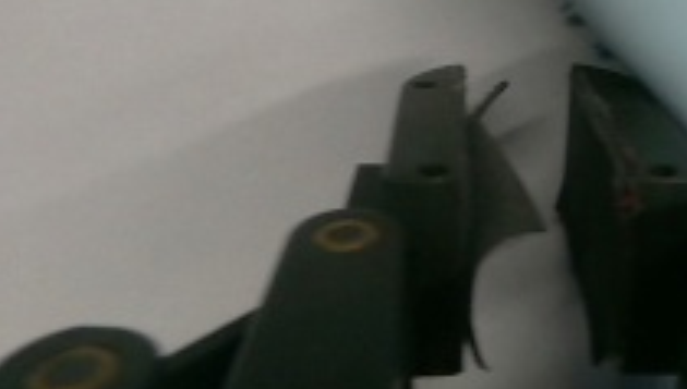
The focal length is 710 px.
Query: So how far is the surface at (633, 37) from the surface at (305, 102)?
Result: Around 5.2 centimeters.
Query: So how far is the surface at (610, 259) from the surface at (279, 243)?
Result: Around 5.5 centimeters.
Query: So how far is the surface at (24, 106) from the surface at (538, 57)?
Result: Around 8.0 centimeters.
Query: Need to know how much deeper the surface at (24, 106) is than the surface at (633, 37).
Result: Around 4.0 centimeters deeper.
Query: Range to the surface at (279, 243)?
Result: The depth is 11.6 centimeters.
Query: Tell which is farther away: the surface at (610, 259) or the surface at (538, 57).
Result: The surface at (538, 57) is further.
